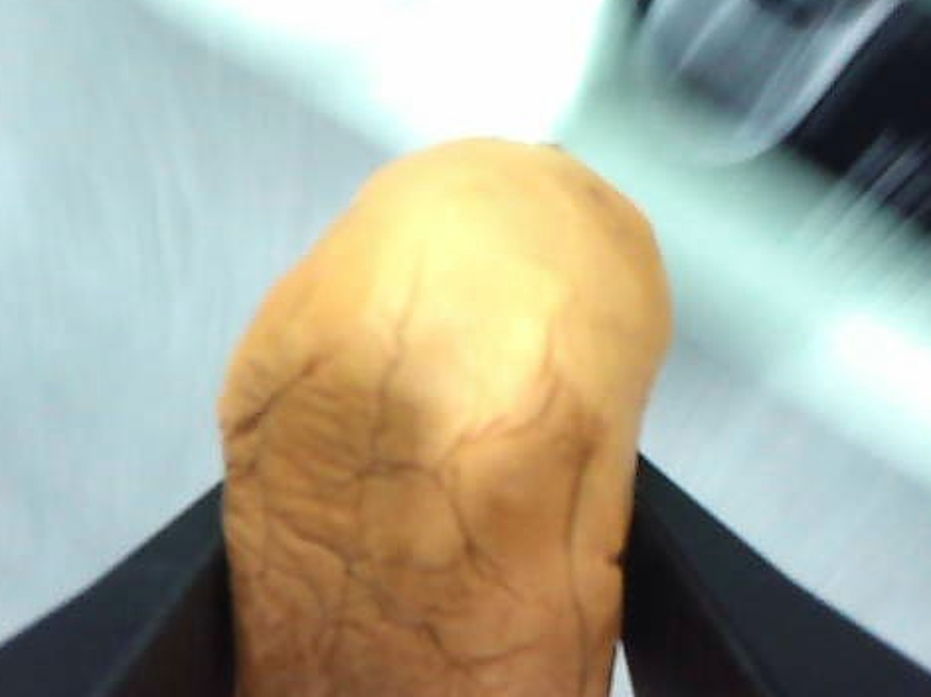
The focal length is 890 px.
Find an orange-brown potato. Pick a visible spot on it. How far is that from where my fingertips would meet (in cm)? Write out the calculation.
Where the fingertips would meet: at (436, 481), depth ≈ 12.3 cm
Orange-brown potato: at (437, 387), depth ≈ 8.1 cm
Ahead = object depth − fingertip depth = 8.1 − 12.3 = -4.2 cm
Right of the fingertips ≈ 0.0 cm
Down from the fingertips ≈ -1.9 cm
Straight-line distance = √(ahead² + right² + down²) = √((-4.2)² + 0.0² + (-1.9)²) = 4.6 cm
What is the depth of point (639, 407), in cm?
9.0
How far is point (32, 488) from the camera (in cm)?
26.5
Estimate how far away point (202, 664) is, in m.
0.090
